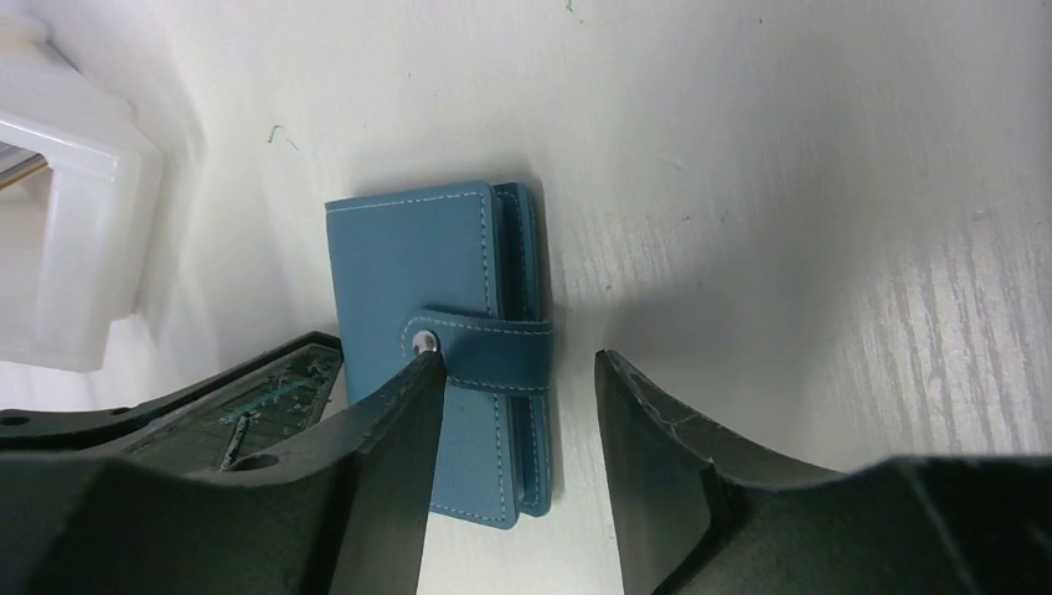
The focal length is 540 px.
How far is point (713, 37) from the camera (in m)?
0.129
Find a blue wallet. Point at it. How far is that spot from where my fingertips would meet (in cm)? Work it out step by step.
Where the fingertips would meet: pixel (517, 360), depth ≈ 15.0 cm
Blue wallet: pixel (432, 248), depth ≈ 16.0 cm
Forward = object depth - fingertip depth = 16.0 - 15.0 = 1.0 cm
Right of the fingertips ≈ -2.6 cm
Down from the fingertips ≈ -3.2 cm
Distance = sqrt(forward^2 + right^2 + down^2) = sqrt(1.0^2 + (-2.6)^2 + (-3.2)^2) = 4.2 cm
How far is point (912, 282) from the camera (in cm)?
11.6
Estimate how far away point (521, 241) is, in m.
0.155
